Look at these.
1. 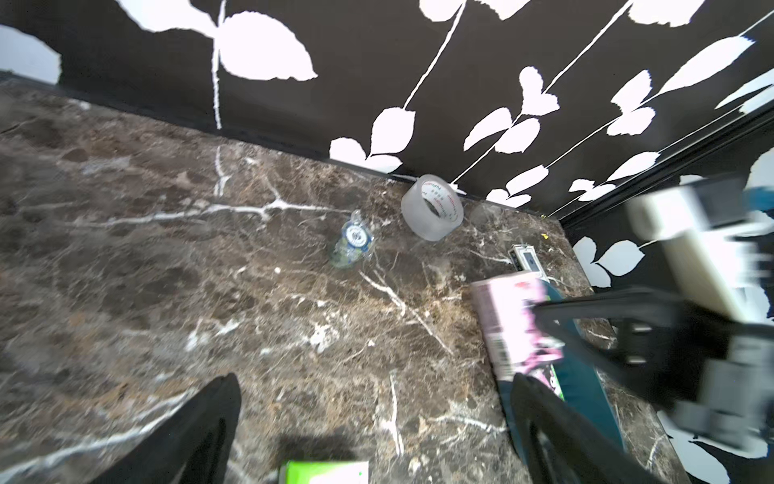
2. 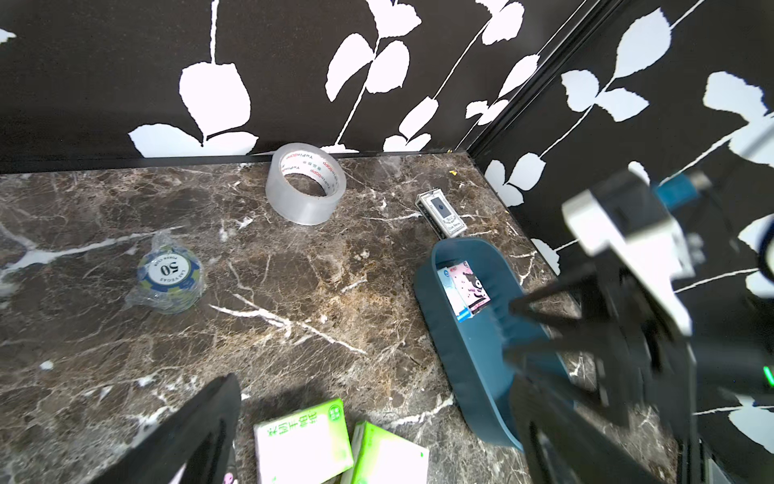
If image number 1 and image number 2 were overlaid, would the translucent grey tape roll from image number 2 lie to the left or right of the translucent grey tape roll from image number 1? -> left
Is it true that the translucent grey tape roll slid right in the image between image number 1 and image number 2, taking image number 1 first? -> no
